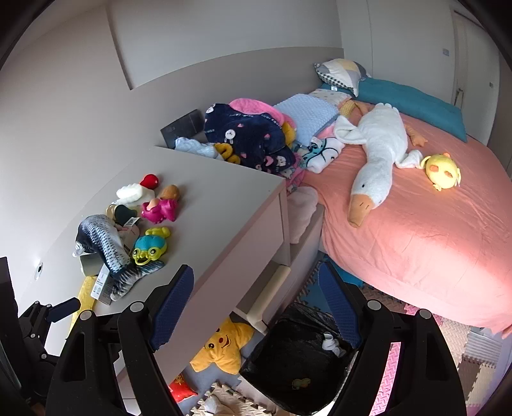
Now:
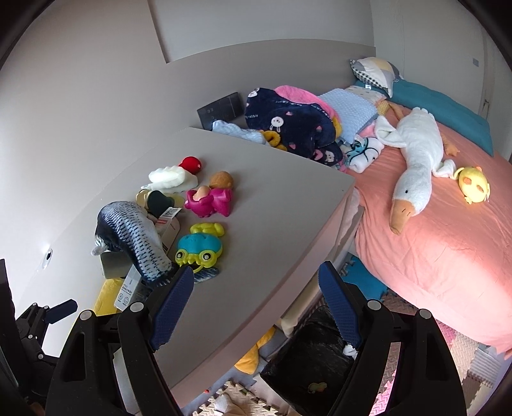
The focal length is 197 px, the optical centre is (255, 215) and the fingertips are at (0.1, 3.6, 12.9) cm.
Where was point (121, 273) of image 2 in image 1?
[96, 271]
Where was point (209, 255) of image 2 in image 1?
[155, 250]
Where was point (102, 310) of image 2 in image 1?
[82, 301]
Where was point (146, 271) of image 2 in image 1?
[111, 266]
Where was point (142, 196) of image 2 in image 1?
[110, 210]
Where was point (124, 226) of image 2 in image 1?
[95, 232]
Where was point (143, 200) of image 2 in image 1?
[111, 213]
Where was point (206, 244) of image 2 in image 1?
[153, 242]
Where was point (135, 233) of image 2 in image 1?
[103, 237]
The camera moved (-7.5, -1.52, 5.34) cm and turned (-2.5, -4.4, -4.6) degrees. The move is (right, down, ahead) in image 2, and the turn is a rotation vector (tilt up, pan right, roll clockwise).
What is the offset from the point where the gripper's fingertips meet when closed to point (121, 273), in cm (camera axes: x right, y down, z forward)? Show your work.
Same point in image 1: (96, 271)
Lens distortion: too large to triangulate
Depth: about 20.4 cm
Right of the camera: about -17.4 cm
Down from the camera: about 7.5 cm
Offset = (right, down, depth) - fingertips = (-17.4, 7.5, 20.4) - (0.1, 3.6, 12.9) = (-17.5, 3.9, 7.5) cm
Between the fingers? no
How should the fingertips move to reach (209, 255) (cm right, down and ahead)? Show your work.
Same point in image 1: (155, 250)
Lens distortion: too large to triangulate
Depth: about 20.4 cm
Right of the camera: about -4.9 cm
Down from the camera: about 4.3 cm
Offset = (right, down, depth) - fingertips = (-4.9, 4.3, 20.4) - (0.1, 3.6, 12.9) = (-5.0, 0.7, 7.5) cm
Between the fingers? no
